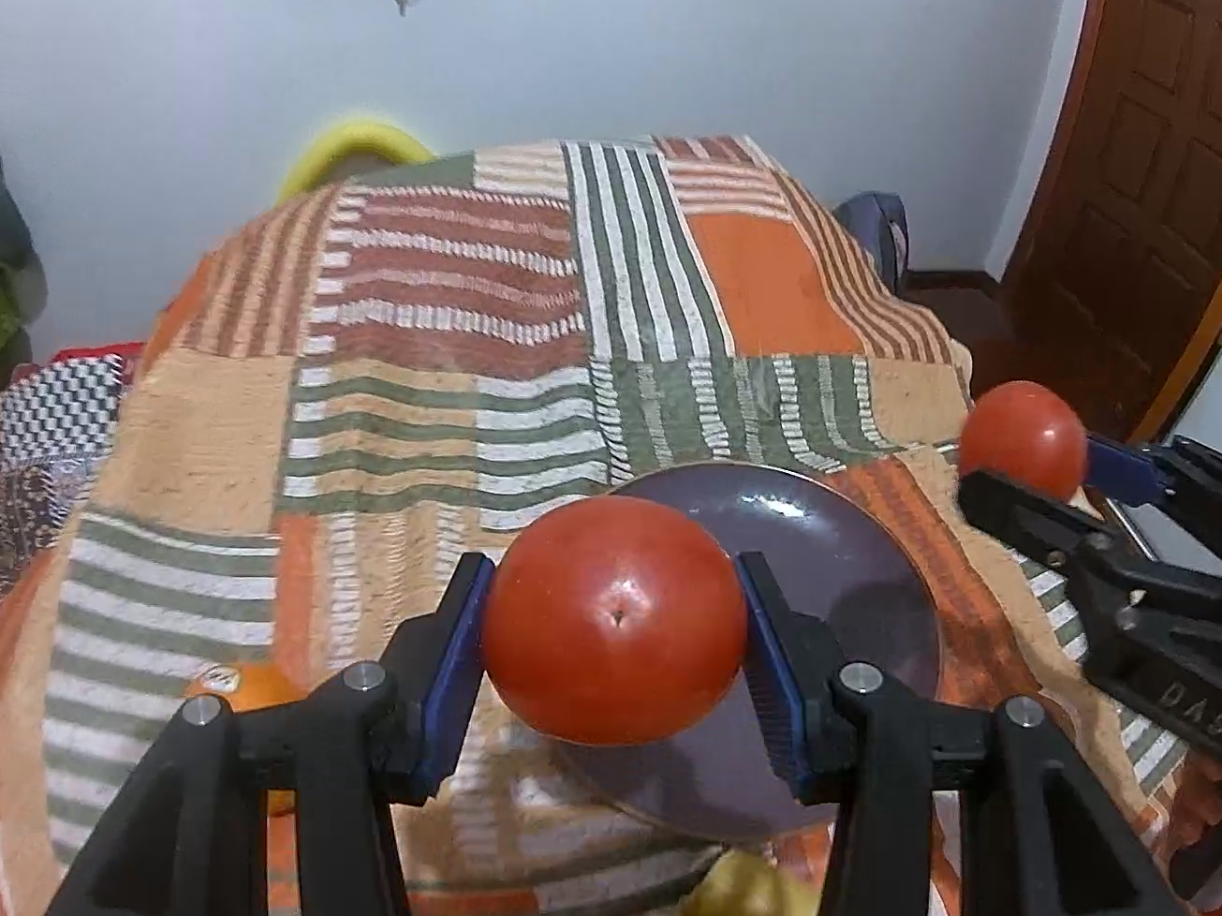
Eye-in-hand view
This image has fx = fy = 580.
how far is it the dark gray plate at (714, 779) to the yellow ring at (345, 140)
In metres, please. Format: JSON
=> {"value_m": 1.176}
